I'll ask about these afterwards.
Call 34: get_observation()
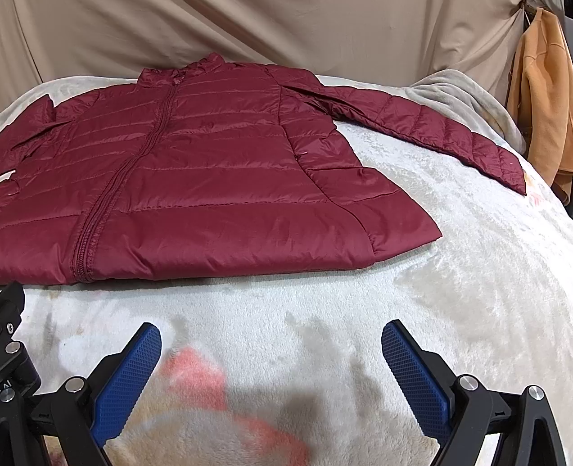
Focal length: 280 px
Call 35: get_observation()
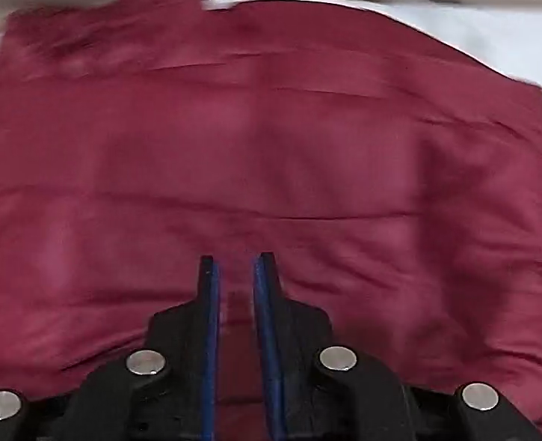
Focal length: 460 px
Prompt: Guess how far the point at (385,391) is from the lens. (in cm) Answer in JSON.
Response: {"value_cm": 7.7}

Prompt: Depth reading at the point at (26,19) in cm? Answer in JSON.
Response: {"value_cm": 29.8}

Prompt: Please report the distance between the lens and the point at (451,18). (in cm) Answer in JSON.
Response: {"value_cm": 26.9}

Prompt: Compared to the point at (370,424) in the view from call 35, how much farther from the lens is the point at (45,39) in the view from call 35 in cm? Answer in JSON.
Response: {"value_cm": 21.0}

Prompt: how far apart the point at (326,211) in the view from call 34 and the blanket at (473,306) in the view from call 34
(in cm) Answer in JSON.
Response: {"value_cm": 13.3}

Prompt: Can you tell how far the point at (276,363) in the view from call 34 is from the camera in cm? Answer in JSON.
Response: {"value_cm": 12.9}

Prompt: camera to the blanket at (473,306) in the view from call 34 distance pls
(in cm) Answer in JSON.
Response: {"value_cm": 16.7}

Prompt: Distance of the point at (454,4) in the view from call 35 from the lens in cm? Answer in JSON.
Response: {"value_cm": 27.8}

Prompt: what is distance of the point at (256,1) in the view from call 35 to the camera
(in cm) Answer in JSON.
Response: {"value_cm": 26.9}

